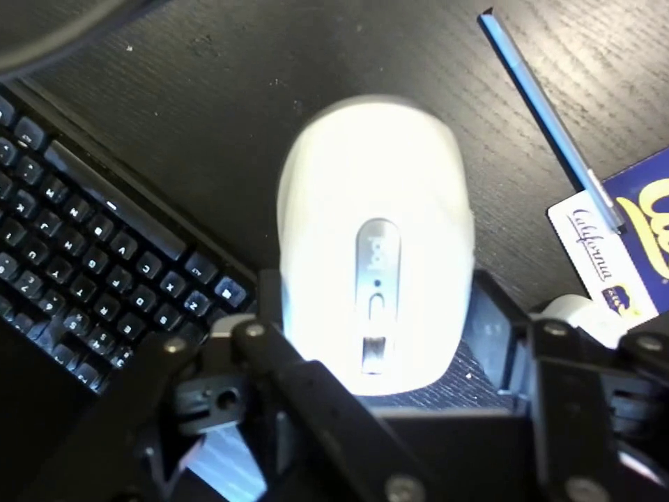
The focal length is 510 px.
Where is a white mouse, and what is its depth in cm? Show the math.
Location: (373, 213)
Opposite edges: (368, 96), (385, 394)
Span in the image = sqrt((385 - 368)**2 + (394 - 96)**2) = 298 px
Physical span ~ 9.9 cm
Distance = focal length * physical span / span in the image = 510 * 9.9 / 298 = 16.9 cm
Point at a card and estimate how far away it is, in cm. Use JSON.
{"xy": [646, 269], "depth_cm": 32.0}
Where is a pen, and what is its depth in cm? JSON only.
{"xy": [547, 117], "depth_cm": 31.0}
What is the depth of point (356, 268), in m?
0.16
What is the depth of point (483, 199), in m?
0.32
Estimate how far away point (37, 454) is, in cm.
37.5
